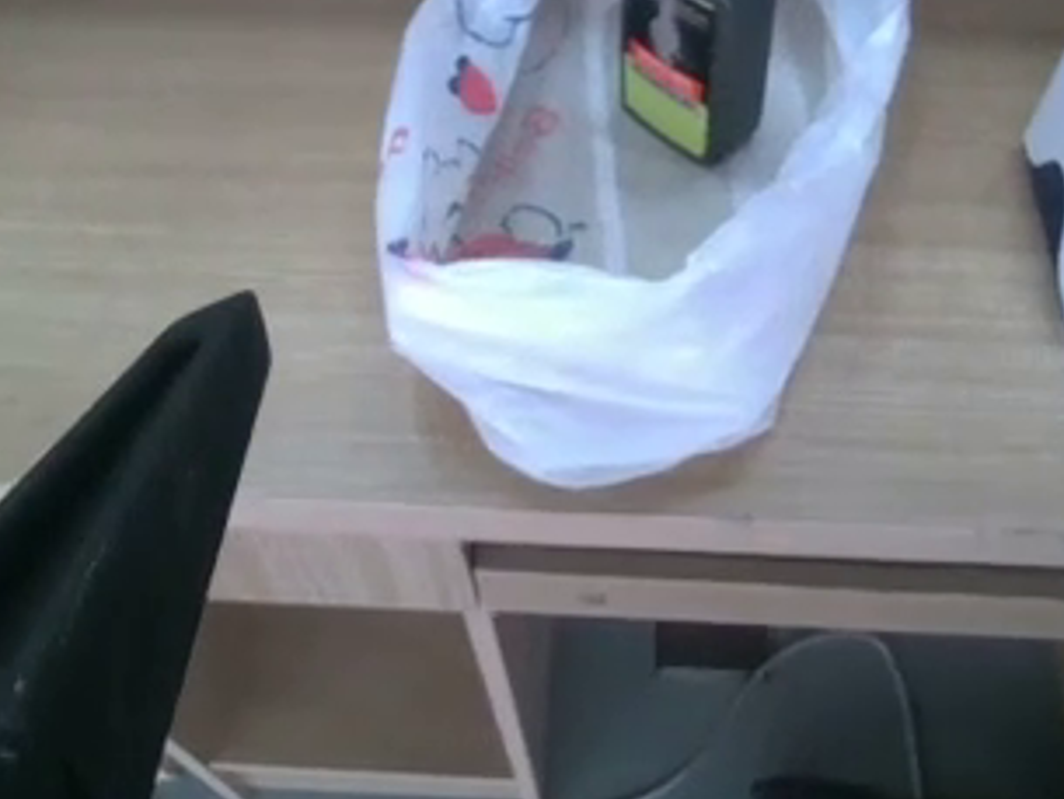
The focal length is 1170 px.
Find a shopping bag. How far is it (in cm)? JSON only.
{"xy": [528, 141], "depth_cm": 54.4}
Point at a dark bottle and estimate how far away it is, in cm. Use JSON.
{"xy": [699, 22], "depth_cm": 47.4}
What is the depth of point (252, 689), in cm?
100.1
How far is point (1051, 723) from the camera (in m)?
1.10
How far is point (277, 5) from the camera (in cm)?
60.1
